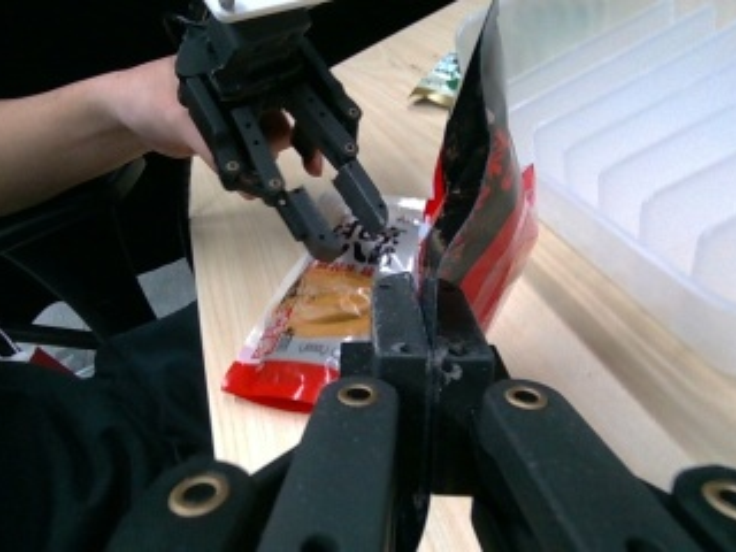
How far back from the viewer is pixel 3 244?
0.431 m

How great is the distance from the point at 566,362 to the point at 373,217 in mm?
119

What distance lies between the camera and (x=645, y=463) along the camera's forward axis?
0.594ft

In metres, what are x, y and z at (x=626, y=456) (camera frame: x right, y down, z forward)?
(0.096, 0.067, 0.185)

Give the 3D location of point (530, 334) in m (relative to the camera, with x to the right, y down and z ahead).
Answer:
(0.077, 0.028, 0.236)

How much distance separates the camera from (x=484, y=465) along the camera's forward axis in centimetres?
7.0

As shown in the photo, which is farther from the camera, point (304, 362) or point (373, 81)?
point (373, 81)

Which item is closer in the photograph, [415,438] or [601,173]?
[415,438]

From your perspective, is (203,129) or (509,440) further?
(203,129)

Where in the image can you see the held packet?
(488,205)

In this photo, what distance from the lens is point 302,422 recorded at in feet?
0.814

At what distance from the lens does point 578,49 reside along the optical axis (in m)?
0.281

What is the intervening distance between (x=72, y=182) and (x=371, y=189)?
0.275 metres

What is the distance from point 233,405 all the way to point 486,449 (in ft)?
0.747

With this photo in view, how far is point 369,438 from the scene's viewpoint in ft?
0.201

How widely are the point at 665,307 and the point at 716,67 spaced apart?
5.26 inches

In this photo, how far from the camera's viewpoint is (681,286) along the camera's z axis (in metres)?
0.169

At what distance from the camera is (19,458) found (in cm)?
27.5
